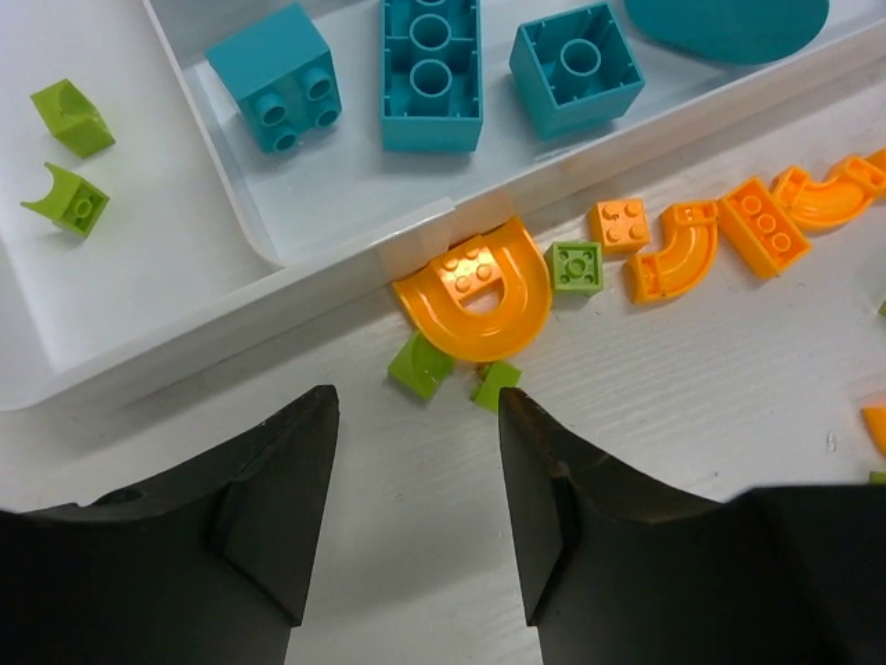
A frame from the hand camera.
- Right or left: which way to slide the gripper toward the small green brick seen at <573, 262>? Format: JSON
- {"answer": "right"}
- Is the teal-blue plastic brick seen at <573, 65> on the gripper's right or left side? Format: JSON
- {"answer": "right"}
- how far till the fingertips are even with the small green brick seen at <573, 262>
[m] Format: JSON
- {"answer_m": 0.050}
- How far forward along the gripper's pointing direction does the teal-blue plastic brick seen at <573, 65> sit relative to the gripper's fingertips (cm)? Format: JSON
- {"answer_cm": 10.3}
